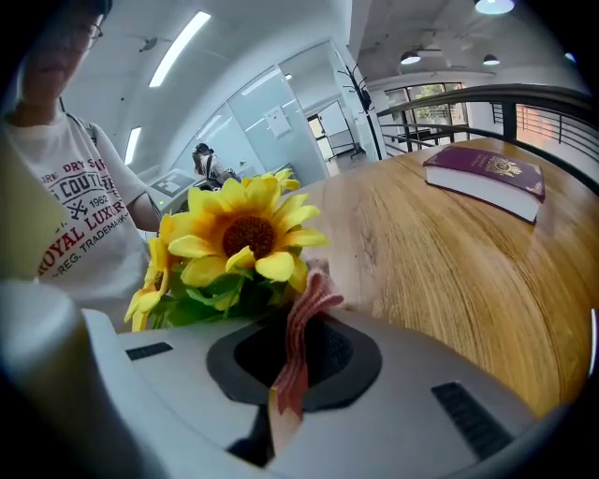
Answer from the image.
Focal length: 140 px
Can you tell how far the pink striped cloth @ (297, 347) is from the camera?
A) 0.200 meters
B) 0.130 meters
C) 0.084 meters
C
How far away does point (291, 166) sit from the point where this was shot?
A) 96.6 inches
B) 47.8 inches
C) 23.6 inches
A
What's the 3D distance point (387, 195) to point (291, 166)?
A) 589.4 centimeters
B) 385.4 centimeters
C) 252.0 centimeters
C
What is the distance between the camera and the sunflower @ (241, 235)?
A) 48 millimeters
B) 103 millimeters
B
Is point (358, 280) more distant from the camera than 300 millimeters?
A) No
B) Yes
A
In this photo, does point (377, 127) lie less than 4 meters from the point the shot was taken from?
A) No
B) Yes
B
